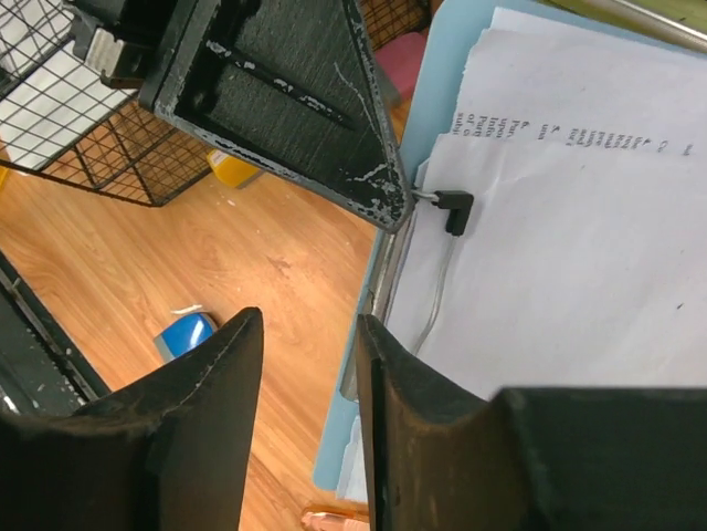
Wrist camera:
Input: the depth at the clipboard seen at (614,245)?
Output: It's about 20.5cm away.
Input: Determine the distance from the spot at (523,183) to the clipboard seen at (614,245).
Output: roughly 5.9cm
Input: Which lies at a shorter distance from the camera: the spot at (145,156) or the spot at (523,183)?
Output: Closer: the spot at (523,183)
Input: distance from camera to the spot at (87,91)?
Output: The camera is 27.7cm from the spot at (87,91).
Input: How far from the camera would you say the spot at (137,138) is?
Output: Around 44.9cm.
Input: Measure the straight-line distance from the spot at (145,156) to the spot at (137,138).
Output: Around 2.0cm.
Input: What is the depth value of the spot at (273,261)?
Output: 41.7cm from the camera.
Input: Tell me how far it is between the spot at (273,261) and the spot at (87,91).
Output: roughly 19.5cm
